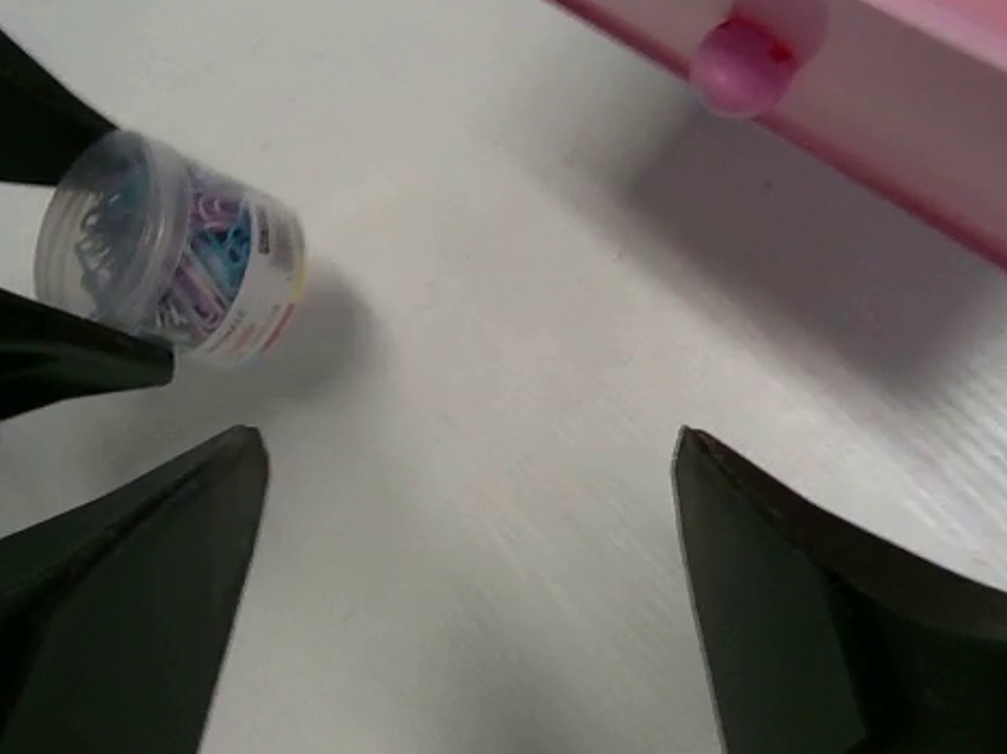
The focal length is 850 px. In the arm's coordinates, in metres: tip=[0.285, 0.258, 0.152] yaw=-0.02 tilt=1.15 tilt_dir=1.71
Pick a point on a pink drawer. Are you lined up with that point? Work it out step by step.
Pink drawer: pixel (977, 3)
Spot straight below the gripper: (635, 498)
Gap right in the picture ≈ 0.099 m
Gap up in the picture ≈ 0.101 m
Picture right, in the arm's axes = (cos(yaw), sin(yaw)) = (cos(-0.02), sin(-0.02)) = (1.000, -0.020)
Picture up, in the arm's axes = (-sin(yaw), cos(yaw)) = (0.020, 1.000)
Move = gap right · picture right + gap up · picture up = 0.099 · (1.000, -0.020) + 0.101 · (0.020, 1.000) = (0.101, 0.099) m
New position = tip + move = (0.285, 0.258) + (0.101, 0.099) = (0.386, 0.357) m
Distance to move = √(0.101² + 0.099²) = 0.141 m
Lined up (within 0.02 m)? 0.141 ≥ 0.02, so no
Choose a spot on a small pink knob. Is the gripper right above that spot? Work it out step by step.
Small pink knob: pixel (743, 63)
Spot straight below the gripper: (635, 498)
Gap right in the picture ≈ 0.051 m
Gap up in the picture ≈ 0.072 m
Picture right, in the arm's axes = (cos(yaw), sin(yaw)) = (cos(-0.02), sin(-0.02)) = (1.000, -0.020)
Picture up, in the arm's axes = (-sin(yaw), cos(yaw)) = (0.020, 1.000)
Move = gap right · picture right + gap up · picture up = 0.051 · (1.000, -0.020) + 0.072 · (0.020, 1.000) = (0.052, 0.071) m
New position = tip + move = (0.285, 0.258) + (0.052, 0.071) = (0.337, 0.329) m
Distance to move = √(0.052² + 0.071²) = 0.088 m
Lined up (within 0.02 m)? 0.088 ≥ 0.02, so no
